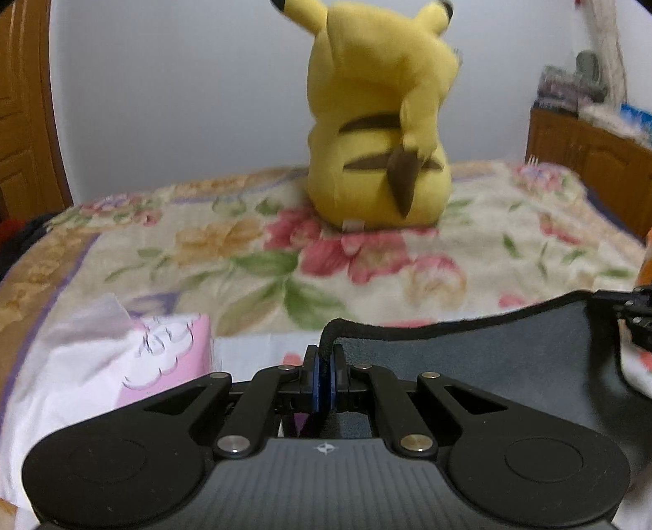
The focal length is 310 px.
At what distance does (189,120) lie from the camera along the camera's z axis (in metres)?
1.175

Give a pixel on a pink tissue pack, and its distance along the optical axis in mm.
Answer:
[166,355], 155 mm

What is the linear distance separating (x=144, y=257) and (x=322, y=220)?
0.918ft

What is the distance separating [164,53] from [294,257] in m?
1.272

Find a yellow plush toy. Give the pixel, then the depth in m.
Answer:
(379, 118), 0.390 m

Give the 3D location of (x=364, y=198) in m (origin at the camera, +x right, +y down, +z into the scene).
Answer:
(0.052, -0.089, 0.409)

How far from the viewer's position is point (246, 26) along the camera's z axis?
99.3cm

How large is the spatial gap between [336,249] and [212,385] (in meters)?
0.325

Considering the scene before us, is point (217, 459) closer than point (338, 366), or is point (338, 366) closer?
point (217, 459)

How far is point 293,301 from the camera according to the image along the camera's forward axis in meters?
0.324

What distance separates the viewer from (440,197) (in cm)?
43.0

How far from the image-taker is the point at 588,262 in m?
0.377

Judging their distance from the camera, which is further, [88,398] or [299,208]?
[299,208]

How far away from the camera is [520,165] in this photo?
2.507ft

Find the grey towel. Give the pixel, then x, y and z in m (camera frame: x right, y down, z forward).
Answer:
(470, 351), at (0.116, 0.068, 0.222)

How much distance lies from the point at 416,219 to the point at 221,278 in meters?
0.279

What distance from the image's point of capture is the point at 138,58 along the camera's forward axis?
0.953 m

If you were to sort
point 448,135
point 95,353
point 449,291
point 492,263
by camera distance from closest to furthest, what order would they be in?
1. point 95,353
2. point 449,291
3. point 492,263
4. point 448,135

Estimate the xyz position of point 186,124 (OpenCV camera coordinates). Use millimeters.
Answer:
(-619, -632, 1181)

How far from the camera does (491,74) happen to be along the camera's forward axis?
121.6 centimetres

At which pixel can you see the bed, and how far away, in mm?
(241, 251), 417 mm
